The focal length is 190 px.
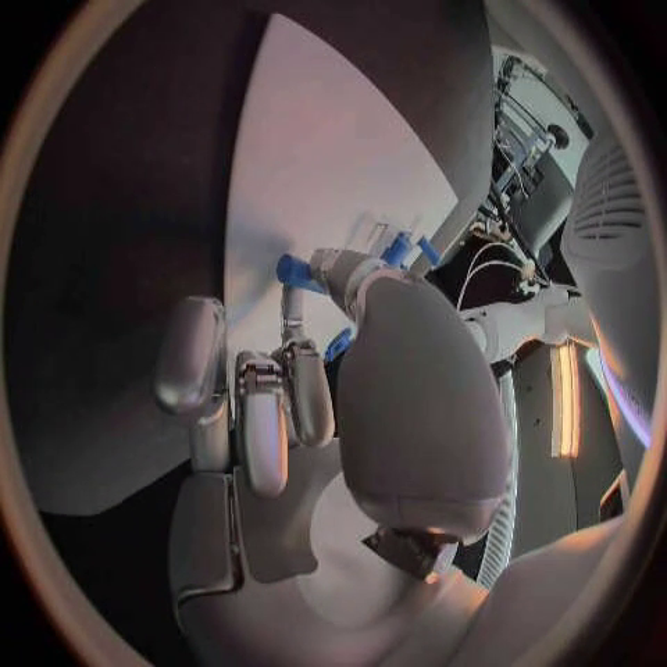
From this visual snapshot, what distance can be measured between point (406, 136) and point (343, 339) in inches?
12.44

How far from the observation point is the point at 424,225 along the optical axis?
0.249 meters

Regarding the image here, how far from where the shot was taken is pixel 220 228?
80mm

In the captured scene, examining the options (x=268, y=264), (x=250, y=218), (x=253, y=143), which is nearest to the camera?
(x=253, y=143)

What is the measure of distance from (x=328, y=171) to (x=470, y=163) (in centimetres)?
28.6

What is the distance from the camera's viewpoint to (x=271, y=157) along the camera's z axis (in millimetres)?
69

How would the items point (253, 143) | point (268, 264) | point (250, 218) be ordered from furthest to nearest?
1. point (268, 264)
2. point (250, 218)
3. point (253, 143)

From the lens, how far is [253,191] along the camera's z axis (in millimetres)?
75

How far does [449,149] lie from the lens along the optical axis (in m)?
0.144

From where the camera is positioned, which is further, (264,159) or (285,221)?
(285,221)

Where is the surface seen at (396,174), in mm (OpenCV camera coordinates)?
(56, -105, 129)

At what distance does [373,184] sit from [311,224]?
55mm

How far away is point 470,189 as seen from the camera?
29.2cm

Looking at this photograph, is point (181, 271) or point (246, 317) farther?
point (246, 317)

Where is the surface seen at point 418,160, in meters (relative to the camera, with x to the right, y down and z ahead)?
(0.081, -0.125, 0.131)

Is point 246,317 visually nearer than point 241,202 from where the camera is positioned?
No

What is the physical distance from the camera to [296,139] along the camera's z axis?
6.9 centimetres

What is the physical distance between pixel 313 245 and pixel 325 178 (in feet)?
0.141

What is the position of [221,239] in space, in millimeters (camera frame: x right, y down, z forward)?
(-57, -39, 85)

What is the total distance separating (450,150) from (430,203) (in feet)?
0.220

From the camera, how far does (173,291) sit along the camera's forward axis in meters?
0.081

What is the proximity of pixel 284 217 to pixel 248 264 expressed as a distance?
0.031 m

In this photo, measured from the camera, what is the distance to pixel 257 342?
0.175 metres
